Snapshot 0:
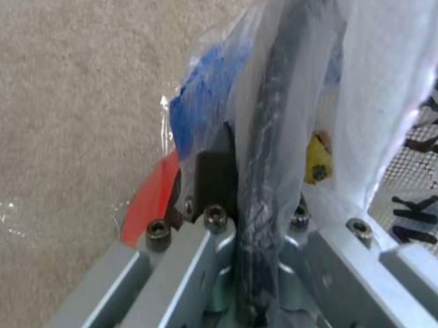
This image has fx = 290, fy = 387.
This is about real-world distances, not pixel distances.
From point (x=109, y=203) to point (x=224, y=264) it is 11.5 inches.
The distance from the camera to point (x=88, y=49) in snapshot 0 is 15.4 inches.
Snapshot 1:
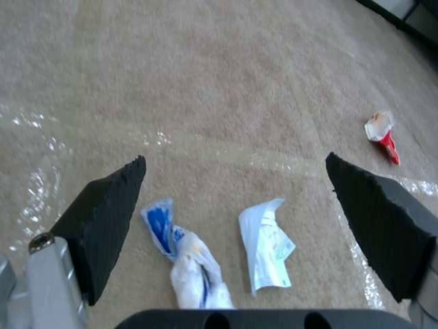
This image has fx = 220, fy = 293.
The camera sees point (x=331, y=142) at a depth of 24.5 inches.
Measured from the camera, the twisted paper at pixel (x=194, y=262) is 10.4 inches away.
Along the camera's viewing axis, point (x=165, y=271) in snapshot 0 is 2.9 inches out.
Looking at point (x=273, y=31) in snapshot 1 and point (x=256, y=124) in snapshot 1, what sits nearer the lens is point (x=256, y=124) in snapshot 1.
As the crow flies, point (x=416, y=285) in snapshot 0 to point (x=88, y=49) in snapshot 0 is 16.4 inches.
